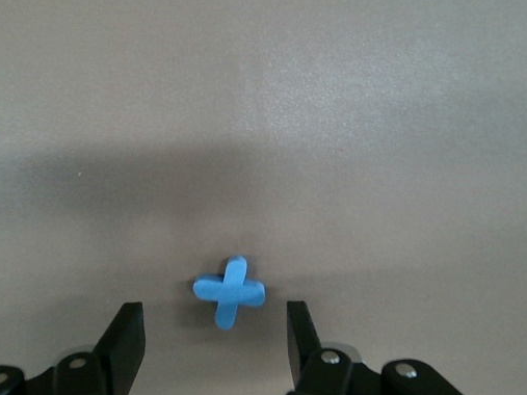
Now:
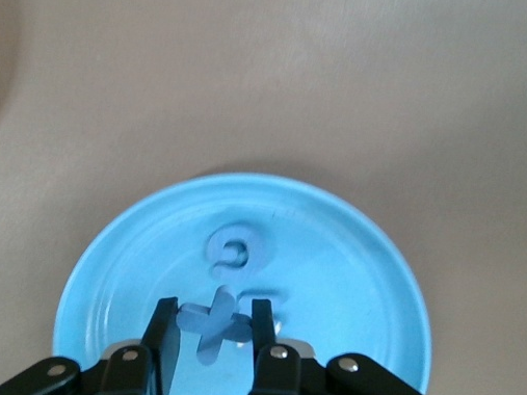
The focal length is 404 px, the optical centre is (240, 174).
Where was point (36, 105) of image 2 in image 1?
out of view
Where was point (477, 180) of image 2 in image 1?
out of view
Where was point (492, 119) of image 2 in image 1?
out of view
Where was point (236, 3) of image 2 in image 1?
out of view
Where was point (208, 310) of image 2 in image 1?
moved
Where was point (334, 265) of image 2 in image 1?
out of view
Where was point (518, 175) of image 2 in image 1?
out of view
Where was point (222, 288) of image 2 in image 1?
moved
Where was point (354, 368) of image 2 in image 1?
on the gripper
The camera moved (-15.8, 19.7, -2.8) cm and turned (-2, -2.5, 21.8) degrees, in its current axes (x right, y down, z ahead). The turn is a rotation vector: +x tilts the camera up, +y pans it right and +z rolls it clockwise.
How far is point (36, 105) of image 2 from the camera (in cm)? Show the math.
In image 1: out of view, so can't triangulate
Estimated depth ≈ 22.1 cm
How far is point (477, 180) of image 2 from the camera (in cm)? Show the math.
In image 1: out of view, so can't triangulate
Estimated depth ≈ 22.5 cm
